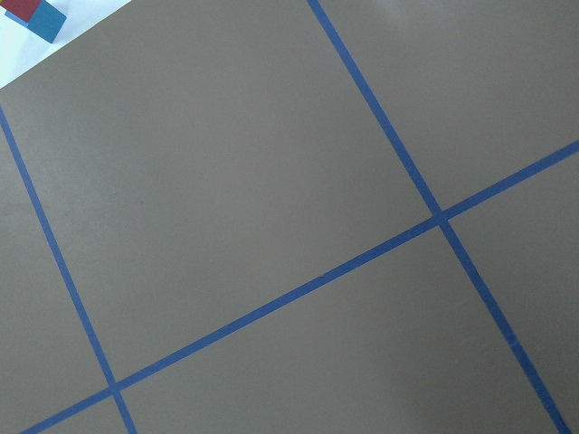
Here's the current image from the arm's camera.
(1) Report the depth value at the surface at (539, 17). Give it in meters.
Solution: The distance from the camera to the surface at (539, 17) is 0.417m.
(2) If I drew a straight line from the surface at (431, 17) to the surface at (10, 387), how long would it be? Give it in meters.
Solution: The segment joining the surface at (431, 17) and the surface at (10, 387) has a length of 0.641m.
(3) Estimate depth: the surface at (10, 387). Give it in meters.
Solution: In this image, the depth of the surface at (10, 387) is roughly 0.503m.
